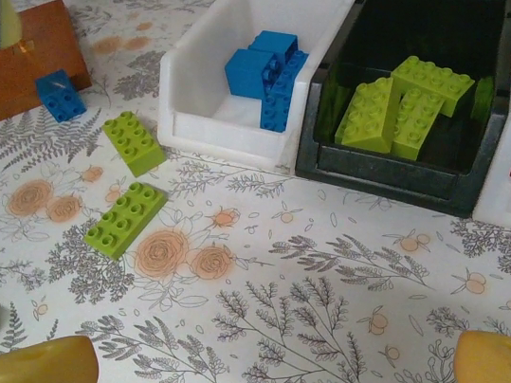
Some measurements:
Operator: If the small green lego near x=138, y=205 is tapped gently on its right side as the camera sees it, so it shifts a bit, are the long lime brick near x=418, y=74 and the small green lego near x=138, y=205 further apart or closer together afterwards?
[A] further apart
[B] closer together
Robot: A
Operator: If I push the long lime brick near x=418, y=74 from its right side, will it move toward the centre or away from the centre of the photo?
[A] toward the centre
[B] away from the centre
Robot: A
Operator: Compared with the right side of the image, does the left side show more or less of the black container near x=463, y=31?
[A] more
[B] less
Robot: B
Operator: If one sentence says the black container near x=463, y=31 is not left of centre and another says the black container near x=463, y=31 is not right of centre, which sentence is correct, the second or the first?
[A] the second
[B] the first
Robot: B
